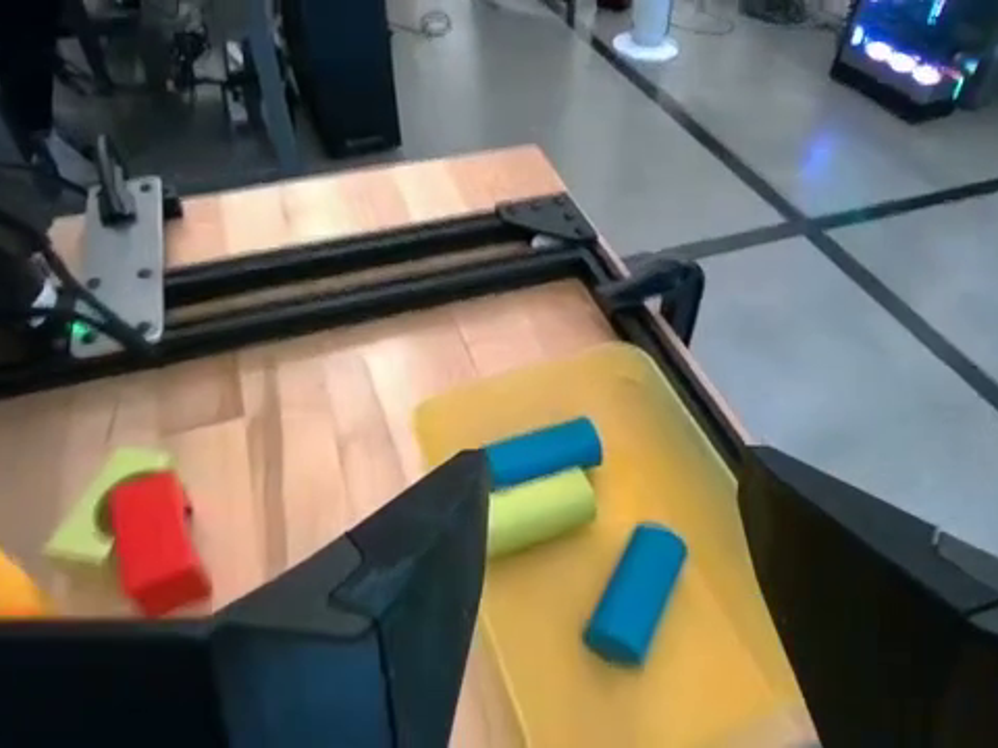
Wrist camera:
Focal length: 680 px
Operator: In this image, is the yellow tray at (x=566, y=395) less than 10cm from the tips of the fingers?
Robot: nope
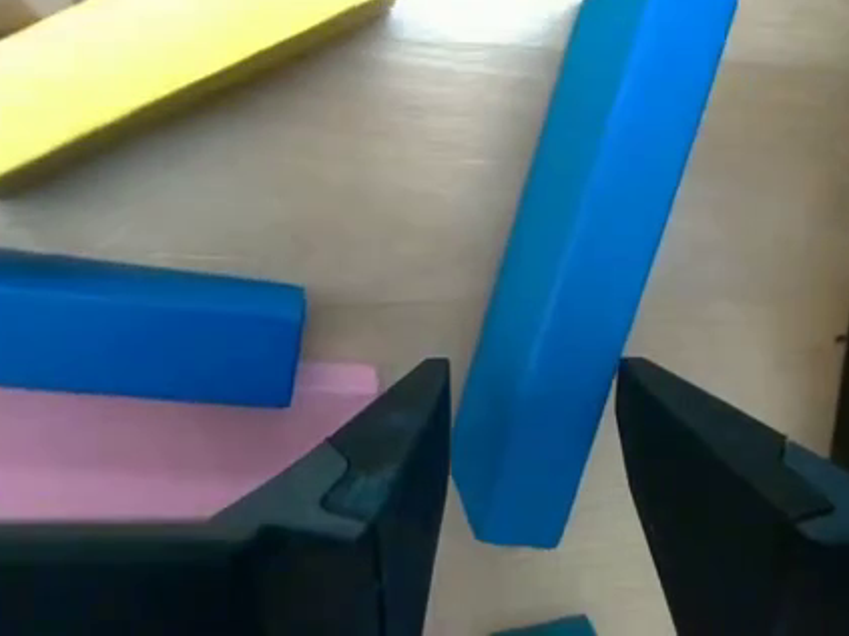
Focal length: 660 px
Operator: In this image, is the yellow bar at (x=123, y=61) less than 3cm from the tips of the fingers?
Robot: nope
